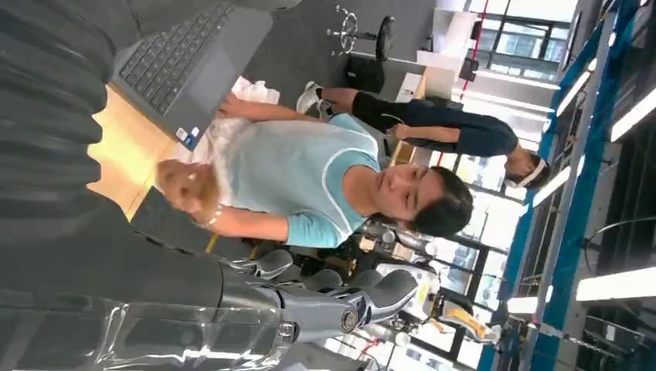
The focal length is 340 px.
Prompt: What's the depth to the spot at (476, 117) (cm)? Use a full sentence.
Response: Relative to the camera, the spot at (476, 117) sits at a depth of 207.0 cm.

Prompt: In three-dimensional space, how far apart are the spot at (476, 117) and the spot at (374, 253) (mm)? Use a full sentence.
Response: A string stretched from the spot at (476, 117) to the spot at (374, 253) would measure 1084 mm.

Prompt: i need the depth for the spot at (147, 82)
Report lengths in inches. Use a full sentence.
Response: The camera sees the spot at (147, 82) at a depth of 20.5 in.

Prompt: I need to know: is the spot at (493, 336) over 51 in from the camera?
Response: yes

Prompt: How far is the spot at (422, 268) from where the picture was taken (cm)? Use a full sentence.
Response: The spot at (422, 268) has a depth from the camera of 210.4 cm.

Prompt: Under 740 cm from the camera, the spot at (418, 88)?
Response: yes

